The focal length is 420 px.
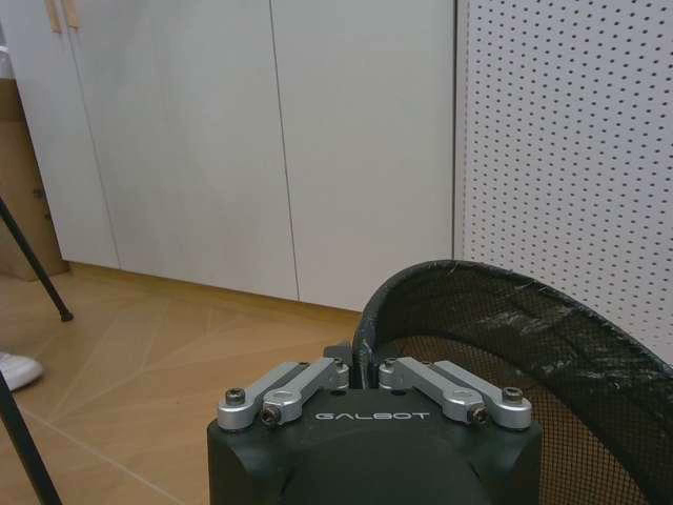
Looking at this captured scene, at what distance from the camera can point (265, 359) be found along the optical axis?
952mm

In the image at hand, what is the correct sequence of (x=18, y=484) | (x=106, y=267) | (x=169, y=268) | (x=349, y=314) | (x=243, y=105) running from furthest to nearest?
(x=106, y=267) → (x=169, y=268) → (x=349, y=314) → (x=243, y=105) → (x=18, y=484)

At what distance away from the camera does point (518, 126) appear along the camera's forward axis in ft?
2.201

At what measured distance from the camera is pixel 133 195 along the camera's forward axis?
132.5 cm

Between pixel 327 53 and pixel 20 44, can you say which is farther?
pixel 20 44

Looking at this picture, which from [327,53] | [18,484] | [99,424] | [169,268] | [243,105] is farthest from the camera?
[169,268]

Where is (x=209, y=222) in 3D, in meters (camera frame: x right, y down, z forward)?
(-0.364, -0.103, 1.172)

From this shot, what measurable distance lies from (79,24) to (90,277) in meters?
0.915

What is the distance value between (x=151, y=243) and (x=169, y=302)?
0.200 m

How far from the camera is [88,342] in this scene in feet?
3.598

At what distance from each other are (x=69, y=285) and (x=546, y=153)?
1.667 m

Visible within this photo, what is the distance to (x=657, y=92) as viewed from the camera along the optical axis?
1.879ft

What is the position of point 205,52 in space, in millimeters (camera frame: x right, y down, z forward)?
(-326, -509, 1012)

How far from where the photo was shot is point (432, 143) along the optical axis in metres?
0.795

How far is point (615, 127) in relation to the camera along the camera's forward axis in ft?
1.992

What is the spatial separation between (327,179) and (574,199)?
496 mm

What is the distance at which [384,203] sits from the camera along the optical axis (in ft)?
2.893

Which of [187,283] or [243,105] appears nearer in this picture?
[243,105]

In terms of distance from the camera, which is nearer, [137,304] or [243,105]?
[243,105]

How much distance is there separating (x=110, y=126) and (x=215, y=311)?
670 millimetres

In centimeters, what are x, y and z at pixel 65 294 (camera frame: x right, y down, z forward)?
(-98.5, 12.7, 148.6)

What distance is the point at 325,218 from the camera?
96.9cm

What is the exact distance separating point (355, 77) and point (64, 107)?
1.124 meters
